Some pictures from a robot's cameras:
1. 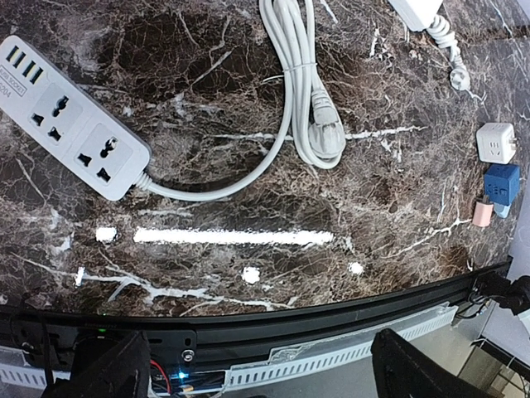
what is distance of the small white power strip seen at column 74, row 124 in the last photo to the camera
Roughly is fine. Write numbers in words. One hundred sixty-eight millimetres
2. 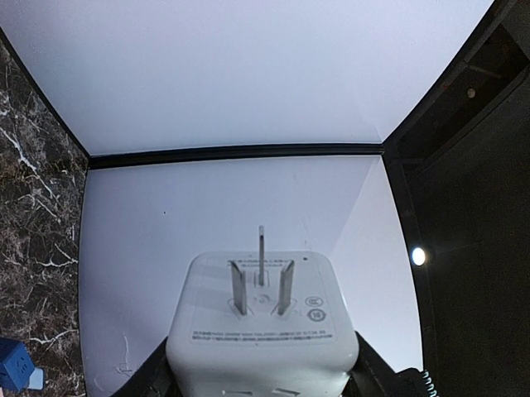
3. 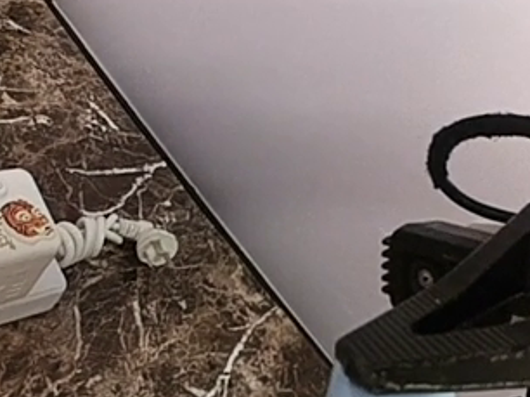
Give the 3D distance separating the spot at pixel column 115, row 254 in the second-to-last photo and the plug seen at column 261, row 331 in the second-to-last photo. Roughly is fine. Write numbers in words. Seven hundred fifty-one millimetres
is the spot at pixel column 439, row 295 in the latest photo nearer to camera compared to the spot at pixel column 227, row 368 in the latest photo Yes
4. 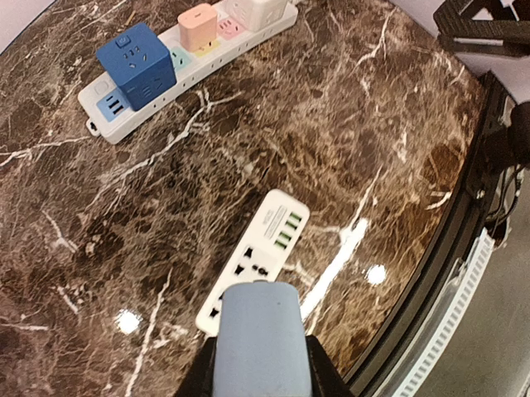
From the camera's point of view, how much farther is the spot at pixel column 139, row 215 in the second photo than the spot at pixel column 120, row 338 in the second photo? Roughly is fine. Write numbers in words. One hundred thirty-six millimetres
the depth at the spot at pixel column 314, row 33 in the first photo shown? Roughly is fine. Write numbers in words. Two hundred forty-three millimetres
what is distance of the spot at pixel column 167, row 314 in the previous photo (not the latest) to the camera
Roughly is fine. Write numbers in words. Four hundred fifty-three millimetres
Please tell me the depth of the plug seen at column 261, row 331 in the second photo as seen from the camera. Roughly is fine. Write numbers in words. Seventy-six millimetres
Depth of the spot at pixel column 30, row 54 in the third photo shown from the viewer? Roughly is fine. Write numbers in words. Five hundred thirty-seven millimetres
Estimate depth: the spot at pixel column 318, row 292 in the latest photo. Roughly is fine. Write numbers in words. Three hundred three millimetres
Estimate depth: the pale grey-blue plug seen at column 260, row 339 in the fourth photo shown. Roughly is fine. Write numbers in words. Seventy-two millimetres
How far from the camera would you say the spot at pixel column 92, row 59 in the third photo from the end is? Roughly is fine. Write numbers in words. Four hundred forty-five millimetres
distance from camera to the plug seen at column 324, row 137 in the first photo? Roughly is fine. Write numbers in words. Two hundred twenty-two millimetres
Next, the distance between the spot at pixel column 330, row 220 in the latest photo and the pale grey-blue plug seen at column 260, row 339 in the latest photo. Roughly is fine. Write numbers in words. Two hundred fifty-nine millimetres
